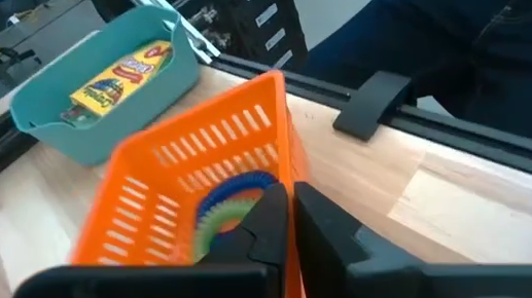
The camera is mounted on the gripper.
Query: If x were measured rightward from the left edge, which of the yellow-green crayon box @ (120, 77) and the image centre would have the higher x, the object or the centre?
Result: The centre.
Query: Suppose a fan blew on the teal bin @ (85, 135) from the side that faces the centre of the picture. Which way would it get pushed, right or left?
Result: Left.
